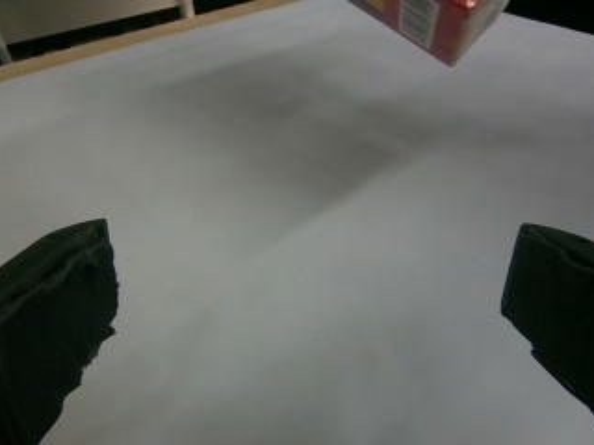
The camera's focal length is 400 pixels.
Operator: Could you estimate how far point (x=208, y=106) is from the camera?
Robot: approx. 33.2cm
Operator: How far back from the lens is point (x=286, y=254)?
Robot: approx. 21.8cm
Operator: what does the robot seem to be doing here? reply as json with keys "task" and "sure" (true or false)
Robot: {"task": "possibly reaching for or moving near an item on a table, with nothing held between the fingers", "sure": false}
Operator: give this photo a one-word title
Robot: tabletop
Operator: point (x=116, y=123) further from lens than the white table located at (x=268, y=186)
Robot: yes
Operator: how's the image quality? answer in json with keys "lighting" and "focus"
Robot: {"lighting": "dim, with soft shadows", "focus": "a bit soft and blurry"}
